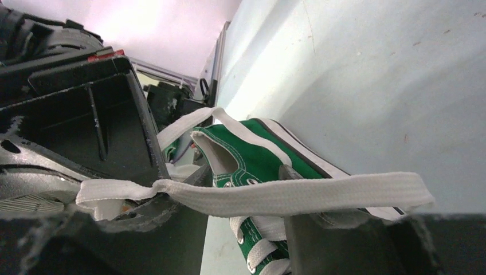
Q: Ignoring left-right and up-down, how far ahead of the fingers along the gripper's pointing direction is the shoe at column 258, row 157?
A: 2.3 centimeters
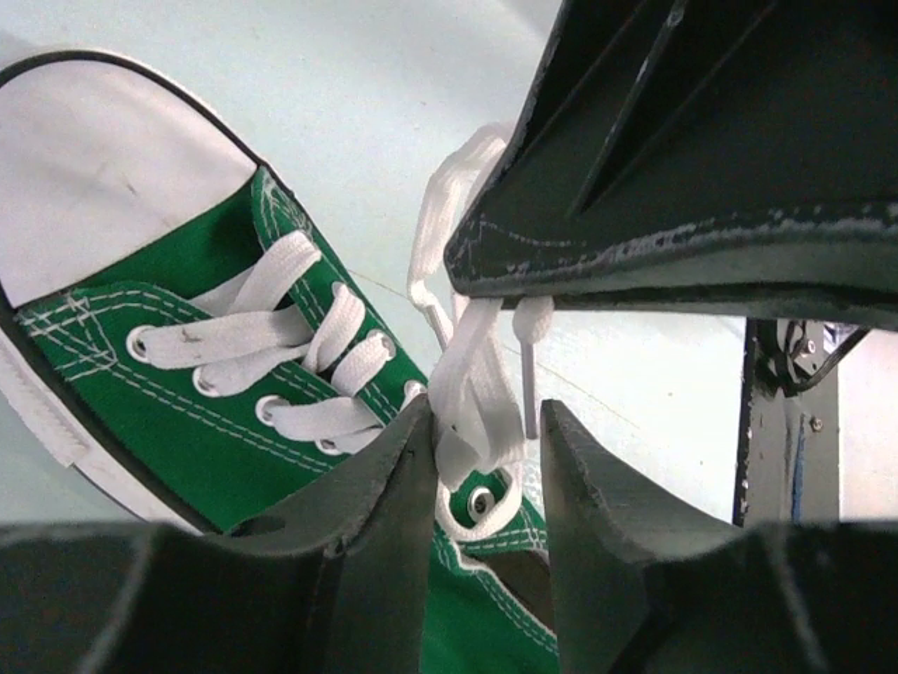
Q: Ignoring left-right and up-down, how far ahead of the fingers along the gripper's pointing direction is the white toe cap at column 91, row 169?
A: 4.2 centimeters
